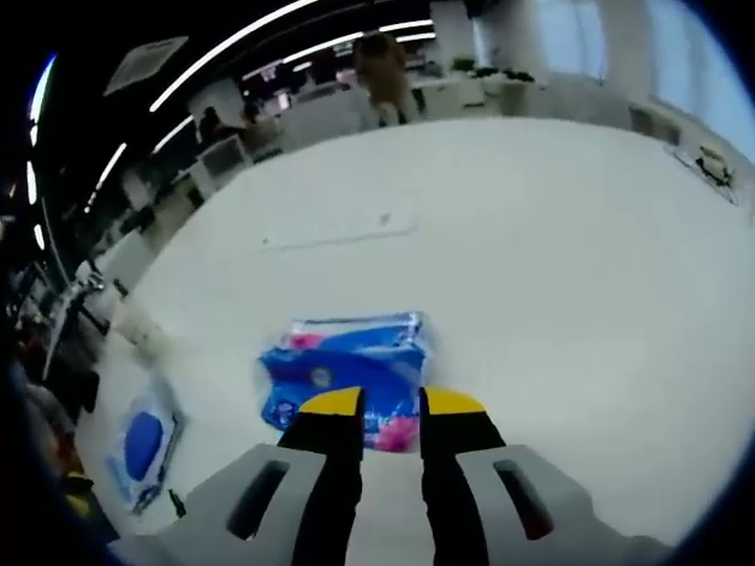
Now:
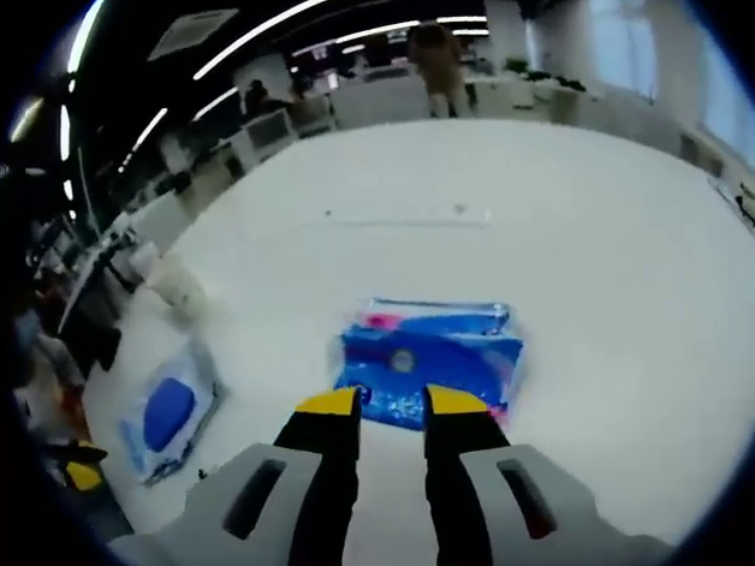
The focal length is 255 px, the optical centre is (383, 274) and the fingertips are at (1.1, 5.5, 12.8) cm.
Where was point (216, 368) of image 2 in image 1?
[178, 398]
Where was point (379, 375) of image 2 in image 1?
[301, 393]
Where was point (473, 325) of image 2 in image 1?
[386, 337]
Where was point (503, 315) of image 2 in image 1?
[417, 324]
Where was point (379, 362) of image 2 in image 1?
[301, 380]
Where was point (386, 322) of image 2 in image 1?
[308, 342]
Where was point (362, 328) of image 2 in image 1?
[282, 350]
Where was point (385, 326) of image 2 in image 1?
[306, 346]
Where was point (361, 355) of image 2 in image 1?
[283, 375]
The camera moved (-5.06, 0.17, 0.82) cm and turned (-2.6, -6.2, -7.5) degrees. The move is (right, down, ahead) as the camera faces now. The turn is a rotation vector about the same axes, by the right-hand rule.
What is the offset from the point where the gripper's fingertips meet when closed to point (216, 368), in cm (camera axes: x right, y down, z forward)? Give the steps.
Match in image 1: (178, 398)
Lens distortion: too large to triangulate
Estimated depth ≈ 21.9 cm
Right of the camera ≈ -18.0 cm
Down from the camera ≈ 10.1 cm
Offset = (right, down, depth) - fingertips = (-18.0, 10.1, 21.9) - (1.1, 5.5, 12.8) = (-19.1, 4.6, 9.1) cm
Would the fingertips close on that exact spot? no
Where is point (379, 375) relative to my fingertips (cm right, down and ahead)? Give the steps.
Match in image 1: (301, 393)
Lens distortion: too large to triangulate
Estimated depth ≈ 17.6 cm
Right of the camera ≈ -0.3 cm
Down from the camera ≈ 7.4 cm
Offset = (right, down, depth) - fingertips = (-0.3, 7.4, 17.6) - (1.1, 5.5, 12.8) = (-1.4, 1.9, 4.8) cm
Would the fingertips close on that exact spot? no
